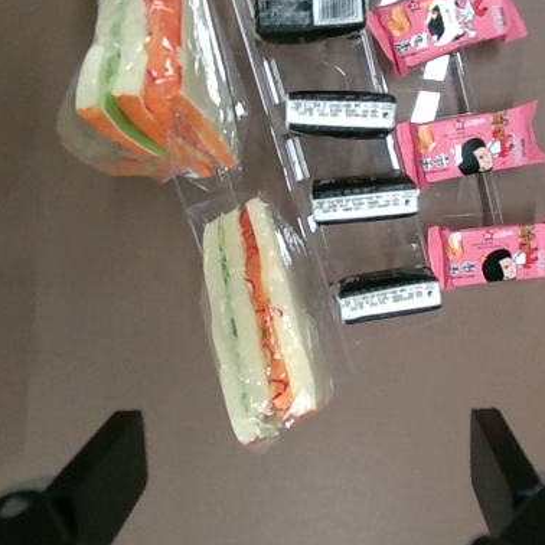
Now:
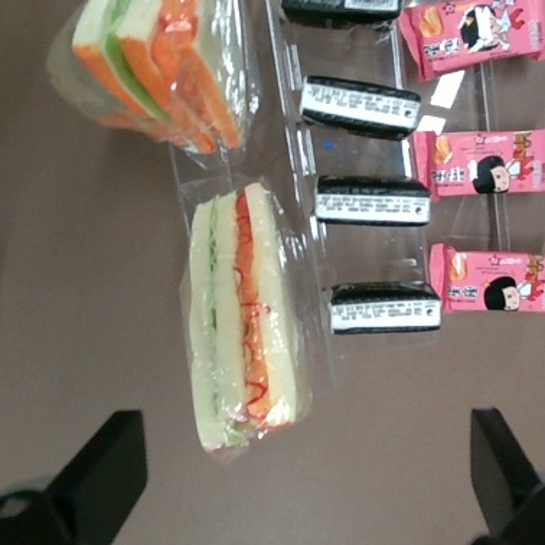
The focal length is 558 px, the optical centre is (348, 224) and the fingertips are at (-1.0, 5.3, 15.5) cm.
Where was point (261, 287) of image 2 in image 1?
[272, 293]
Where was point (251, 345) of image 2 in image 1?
[269, 346]
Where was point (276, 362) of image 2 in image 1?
[293, 359]
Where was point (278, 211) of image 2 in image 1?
[279, 220]
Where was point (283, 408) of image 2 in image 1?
[304, 399]
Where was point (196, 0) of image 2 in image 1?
[178, 49]
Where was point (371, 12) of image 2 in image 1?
[339, 26]
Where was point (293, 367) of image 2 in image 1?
[309, 361]
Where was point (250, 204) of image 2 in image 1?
[252, 218]
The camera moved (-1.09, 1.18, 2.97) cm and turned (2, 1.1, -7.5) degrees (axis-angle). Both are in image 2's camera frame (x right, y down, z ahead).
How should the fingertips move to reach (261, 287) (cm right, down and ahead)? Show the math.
Same point in image 1: (272, 293)
Lens distortion: small
With the camera's turn undone = (272, 293) rotated by (-2, -1.1, 7.5) degrees = (251, 302)
Shift in y = 302 - 287 = 15 px
Pixels from centre = 302 - 224 = 78 px
Depth = (focal length * move down - pixels from centre * move ahead) / shift = (558 * 1.18 - 78 * 2.97) / 15 = (658.44 - 231.66) / 15 = 426.78 / 15 = 28.5 cm
Right of the camera = (x - centre x) * depth / focal length = (261 - 348) * 28.5 / 558 = -4.4 cm
Down from the camera = (y - centre y) * depth / focal length = (287 - 224) * 28.5 / 558 = 3.2 cm
Offset = (right, down, depth) - fingertips = (-4.4, 3.2, 28.5) - (-1.0, 5.3, 15.5) = (-3.4, -2.1, 13.0) cm
Between the fingers? no
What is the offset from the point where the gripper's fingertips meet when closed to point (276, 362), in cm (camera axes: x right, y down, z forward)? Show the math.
Same point in image 1: (293, 359)
Lens distortion: small
With the camera's turn undone = (293, 359) rotated by (-2, -1.1, 7.5) degrees = (263, 371)
Shift in x = 263 - 276 = -13 px
Pixels from centre = 263 - 348 = -85 px
Depth = (focal length * move right - pixels from centre * move ahead) / shift = (558 * (-1.09) - (-85) * 2.97) / (-13) = (-608.22 - (-252.45)) / (-13) = -355.77 / (-13) = 27.4 cm
Right of the camera = (x - centre x) * depth / focal length = (276 - 348) * 27.4 / 558 = -3.5 cm
Down from the camera = (y - centre y) * depth / focal length = (362 - 224) * 27.4 / 558 = 6.8 cm
Offset = (right, down, depth) - fingertips = (-3.5, 6.8, 27.4) - (-1.0, 5.3, 15.5) = (-2.5, 1.5, 11.9) cm
Between the fingers? no
